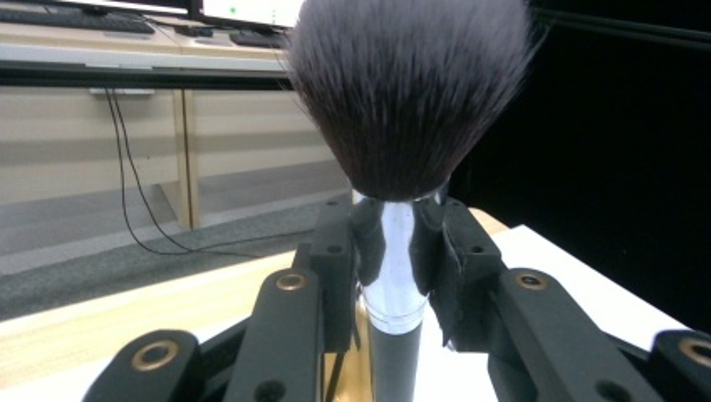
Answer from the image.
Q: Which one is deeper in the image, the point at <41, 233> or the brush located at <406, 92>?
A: Between the point at <41, 233> and the brush located at <406, 92>, the one that lies farther from the camera is the point at <41, 233>.
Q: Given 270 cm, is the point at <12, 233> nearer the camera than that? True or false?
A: true
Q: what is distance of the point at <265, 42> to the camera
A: The camera sees the point at <265, 42> at a depth of 143.0 cm.
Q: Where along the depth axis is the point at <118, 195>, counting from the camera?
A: The point at <118, 195> is at a depth of 155.9 cm.
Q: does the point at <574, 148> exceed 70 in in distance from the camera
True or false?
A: false
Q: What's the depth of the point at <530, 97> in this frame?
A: The distance from the camera to the point at <530, 97> is 117.8 cm.
